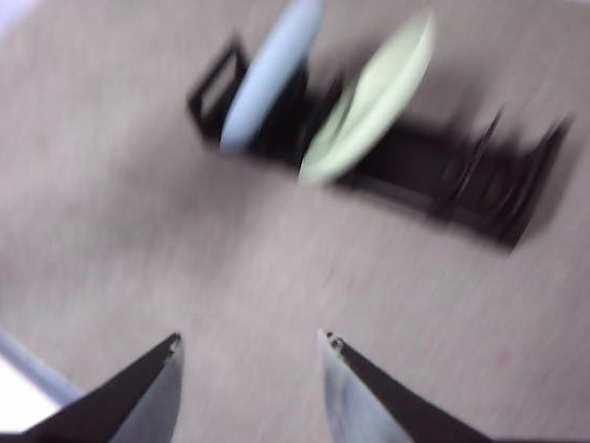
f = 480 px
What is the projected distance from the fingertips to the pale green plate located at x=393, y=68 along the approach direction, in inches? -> 15.0 inches.
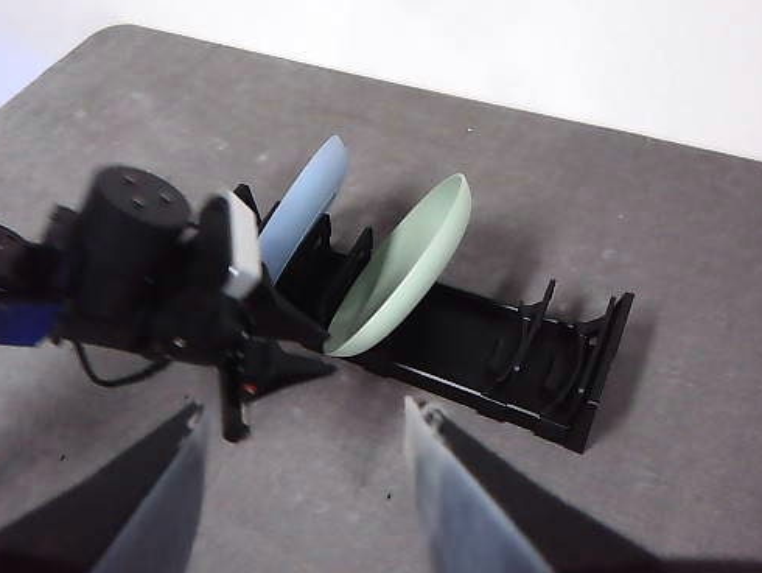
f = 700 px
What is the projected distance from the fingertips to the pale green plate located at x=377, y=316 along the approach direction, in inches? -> 14.9 inches.
